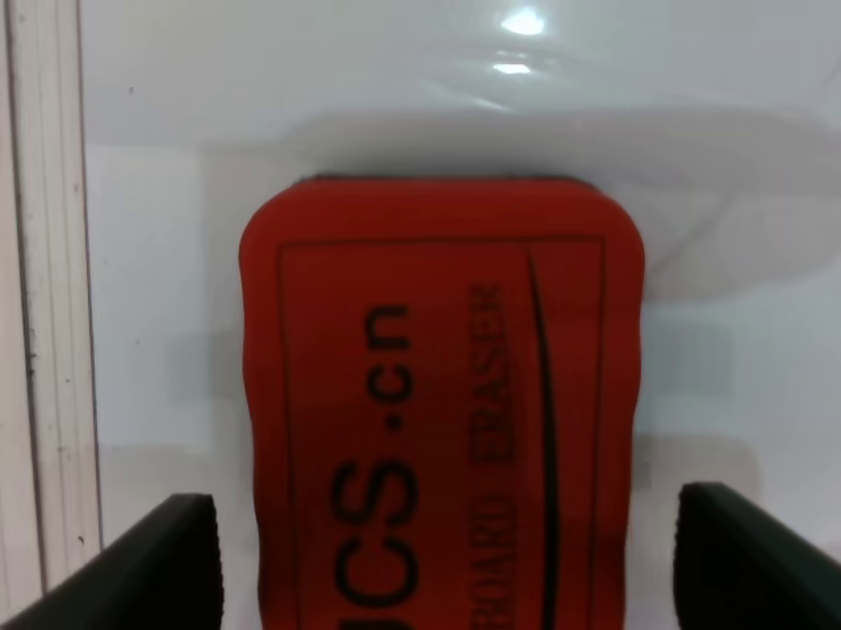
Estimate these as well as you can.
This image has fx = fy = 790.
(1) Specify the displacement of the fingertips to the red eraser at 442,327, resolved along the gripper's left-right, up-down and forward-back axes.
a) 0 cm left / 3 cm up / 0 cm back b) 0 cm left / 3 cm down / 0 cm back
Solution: a) 0 cm left / 3 cm up / 0 cm back
